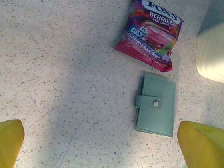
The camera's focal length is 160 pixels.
What advance is still needed to bring the fingertips level with the holder seen at (155, 114) (inches)? Answer in JSON.

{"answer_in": 5.9}

How far do I need to slide sideways to line up with the holder seen at (155, 114) (inches)? Answer in JSON. Count right as positive.

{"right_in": 3.9}

